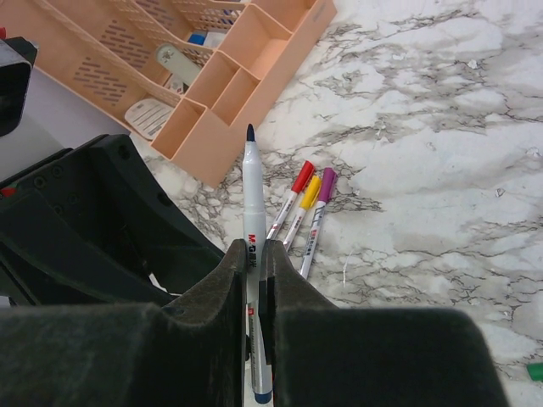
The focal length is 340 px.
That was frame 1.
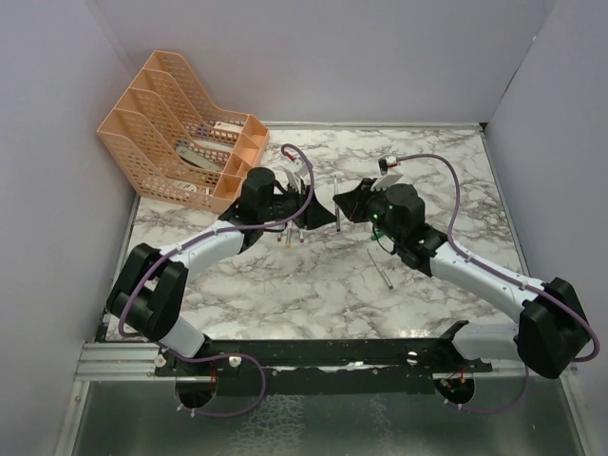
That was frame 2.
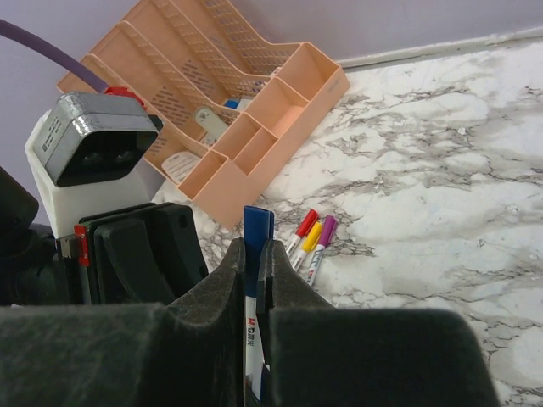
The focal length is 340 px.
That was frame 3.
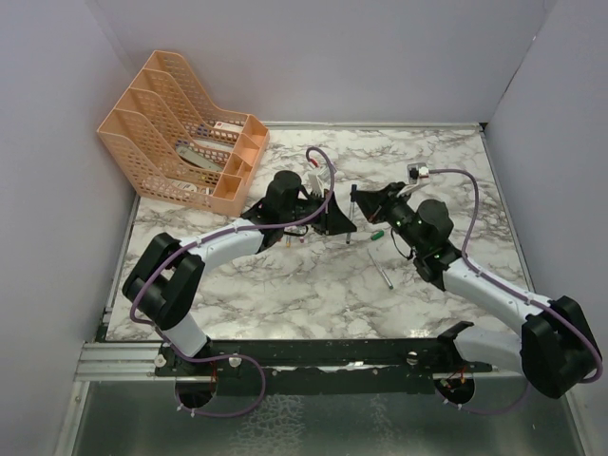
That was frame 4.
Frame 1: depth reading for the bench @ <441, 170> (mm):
328
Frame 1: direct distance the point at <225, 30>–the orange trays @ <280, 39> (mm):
148
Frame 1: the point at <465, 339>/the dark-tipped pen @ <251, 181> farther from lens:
dark-tipped pen @ <251, 181>
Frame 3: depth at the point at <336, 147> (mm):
504
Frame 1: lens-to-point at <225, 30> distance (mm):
585
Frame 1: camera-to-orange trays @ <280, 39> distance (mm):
492
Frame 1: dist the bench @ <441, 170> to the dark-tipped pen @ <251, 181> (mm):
258
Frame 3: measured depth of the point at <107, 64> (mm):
629
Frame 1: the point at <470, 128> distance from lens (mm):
328
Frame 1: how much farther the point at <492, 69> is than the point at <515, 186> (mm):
50
